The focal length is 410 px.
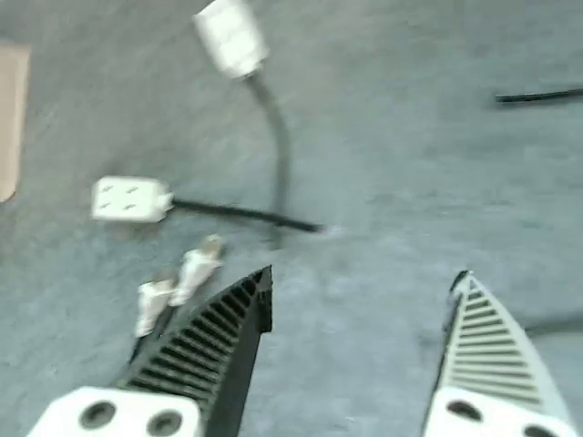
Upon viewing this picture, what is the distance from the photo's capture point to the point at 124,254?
1.020ft

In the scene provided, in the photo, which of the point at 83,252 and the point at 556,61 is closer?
the point at 556,61

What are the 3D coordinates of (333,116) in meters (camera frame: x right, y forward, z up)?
(0.027, 0.259, 0.064)

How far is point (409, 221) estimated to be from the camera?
23.6cm

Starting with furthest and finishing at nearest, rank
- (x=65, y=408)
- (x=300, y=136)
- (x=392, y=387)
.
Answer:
(x=300, y=136), (x=392, y=387), (x=65, y=408)

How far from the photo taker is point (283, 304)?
26.0 cm

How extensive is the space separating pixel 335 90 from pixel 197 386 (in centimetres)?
21.7

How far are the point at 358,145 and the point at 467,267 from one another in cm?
9.4

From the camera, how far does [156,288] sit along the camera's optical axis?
0.276 m

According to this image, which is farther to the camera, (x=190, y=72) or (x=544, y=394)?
(x=190, y=72)

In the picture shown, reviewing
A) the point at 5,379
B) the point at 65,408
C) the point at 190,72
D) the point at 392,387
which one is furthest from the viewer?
the point at 5,379

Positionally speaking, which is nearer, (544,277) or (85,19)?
(544,277)

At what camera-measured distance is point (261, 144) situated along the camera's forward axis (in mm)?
277

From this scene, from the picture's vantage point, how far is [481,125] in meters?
0.227

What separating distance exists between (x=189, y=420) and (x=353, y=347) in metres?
0.182

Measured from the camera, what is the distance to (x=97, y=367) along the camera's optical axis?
30.9cm

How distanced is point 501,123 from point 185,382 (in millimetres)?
212

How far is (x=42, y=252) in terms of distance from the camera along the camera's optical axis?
13.45 inches

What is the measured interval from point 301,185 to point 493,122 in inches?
4.50

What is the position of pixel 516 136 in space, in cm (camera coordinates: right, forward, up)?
(12.0, 22.0, 4.4)

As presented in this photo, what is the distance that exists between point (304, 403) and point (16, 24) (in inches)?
16.55

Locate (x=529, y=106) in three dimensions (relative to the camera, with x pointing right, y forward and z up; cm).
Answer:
(12.7, 21.9, 6.0)

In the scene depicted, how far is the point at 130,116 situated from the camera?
0.322 meters
